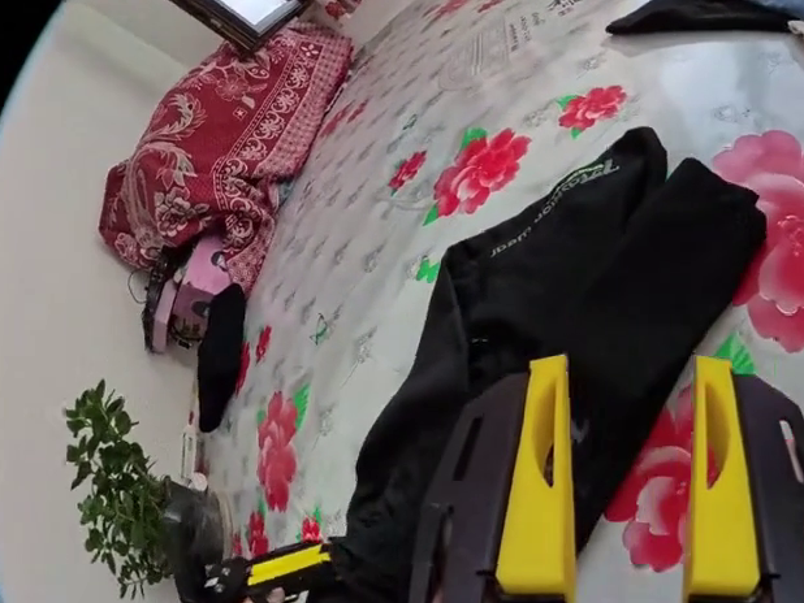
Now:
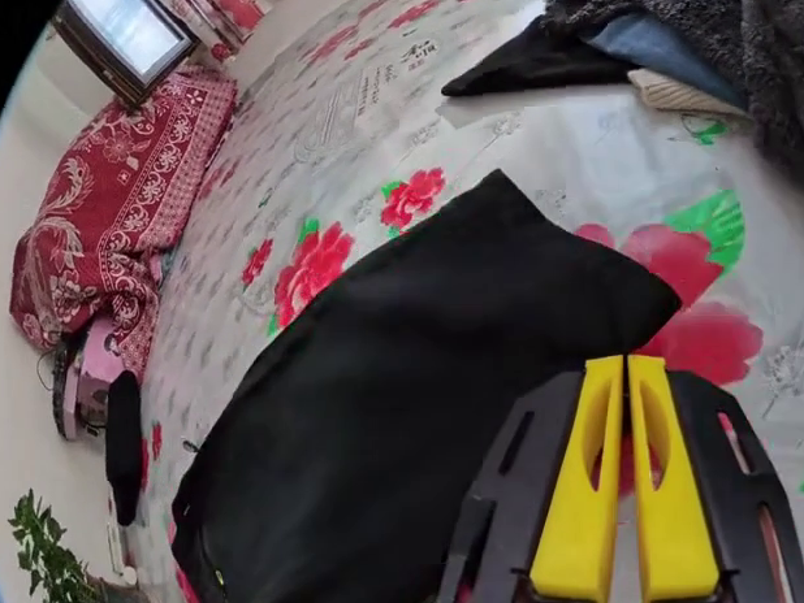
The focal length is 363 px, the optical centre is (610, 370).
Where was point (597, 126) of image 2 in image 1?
[766, 62]
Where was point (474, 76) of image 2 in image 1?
[639, 16]
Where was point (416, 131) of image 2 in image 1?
[586, 59]
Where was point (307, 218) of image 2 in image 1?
[469, 129]
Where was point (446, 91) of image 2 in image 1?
[611, 29]
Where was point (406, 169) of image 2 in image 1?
[581, 86]
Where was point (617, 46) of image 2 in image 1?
[773, 1]
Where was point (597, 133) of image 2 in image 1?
[767, 67]
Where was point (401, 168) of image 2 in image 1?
[574, 86]
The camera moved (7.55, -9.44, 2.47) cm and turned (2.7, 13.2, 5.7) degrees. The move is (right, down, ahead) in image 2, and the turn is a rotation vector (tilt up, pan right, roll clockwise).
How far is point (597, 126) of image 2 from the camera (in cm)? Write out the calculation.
Same point in image 1: (766, 62)
Lens distortion: too large to triangulate
Depth by eye ~ 30.1 cm
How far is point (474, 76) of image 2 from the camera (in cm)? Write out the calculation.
Same point in image 1: (639, 16)
Lens distortion: too large to triangulate
Depth by eye ~ 33.2 cm
